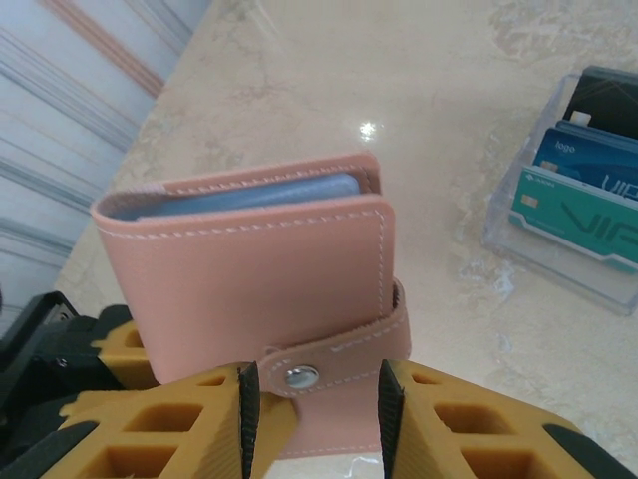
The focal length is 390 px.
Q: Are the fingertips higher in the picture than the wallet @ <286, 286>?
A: no
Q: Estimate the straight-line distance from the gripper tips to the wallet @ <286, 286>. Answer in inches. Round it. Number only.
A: 1
